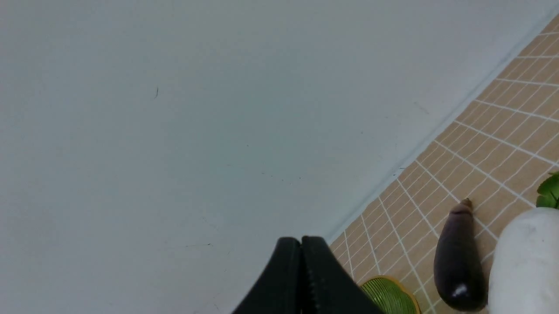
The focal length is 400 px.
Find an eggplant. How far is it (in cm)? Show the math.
Pixel: (459, 261)
Edge pixels: (434, 263), (479, 253)
Apparent size = sqrt((479 - 434)^2 + (263 - 253)^2) = 46 px
Physical size: about 4.3 cm
Depth = focal length * physical size / apparent size = 400 * 4.3 / 46 = 37.4 cm
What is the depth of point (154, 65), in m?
0.593
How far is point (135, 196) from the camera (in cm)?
66.2
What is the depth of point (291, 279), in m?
0.090
